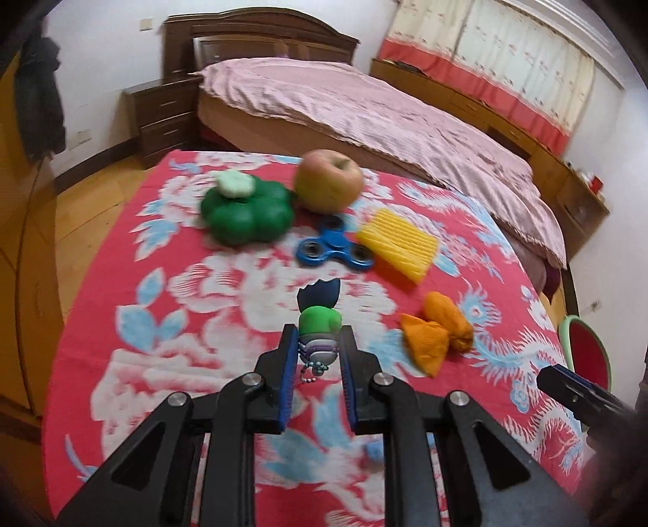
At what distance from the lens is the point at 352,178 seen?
0.23 meters

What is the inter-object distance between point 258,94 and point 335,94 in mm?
399

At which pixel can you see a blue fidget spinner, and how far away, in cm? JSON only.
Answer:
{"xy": [334, 247], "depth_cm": 22.3}

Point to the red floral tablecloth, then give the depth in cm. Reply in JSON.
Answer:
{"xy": [203, 308], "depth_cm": 16.9}

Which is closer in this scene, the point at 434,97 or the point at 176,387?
the point at 176,387

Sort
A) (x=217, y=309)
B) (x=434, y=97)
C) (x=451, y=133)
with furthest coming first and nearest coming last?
(x=434, y=97), (x=451, y=133), (x=217, y=309)

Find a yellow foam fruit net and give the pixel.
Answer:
[398,243]

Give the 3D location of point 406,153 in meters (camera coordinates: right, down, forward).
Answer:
(0.265, -0.356, 0.687)

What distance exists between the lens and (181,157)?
29.9 cm

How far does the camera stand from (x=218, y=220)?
19.8 cm

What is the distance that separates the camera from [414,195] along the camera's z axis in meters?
0.34

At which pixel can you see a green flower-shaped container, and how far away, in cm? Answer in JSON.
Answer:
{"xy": [247, 213], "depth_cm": 20.5}

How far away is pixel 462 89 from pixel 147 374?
11.360ft

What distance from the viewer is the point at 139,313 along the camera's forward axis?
15.1 centimetres

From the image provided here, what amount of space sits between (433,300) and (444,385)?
7.3 centimetres

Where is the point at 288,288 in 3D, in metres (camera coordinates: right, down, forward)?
(-0.025, 0.016, 0.196)

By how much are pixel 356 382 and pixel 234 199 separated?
19.0 centimetres

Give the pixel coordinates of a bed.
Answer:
(364, 105)

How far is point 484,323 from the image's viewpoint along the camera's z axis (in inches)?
8.40

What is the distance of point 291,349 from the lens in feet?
0.33

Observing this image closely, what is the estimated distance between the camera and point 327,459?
12.1cm

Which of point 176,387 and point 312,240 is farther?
point 312,240

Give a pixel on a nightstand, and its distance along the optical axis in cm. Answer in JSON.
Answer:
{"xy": [162, 117], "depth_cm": 100.2}
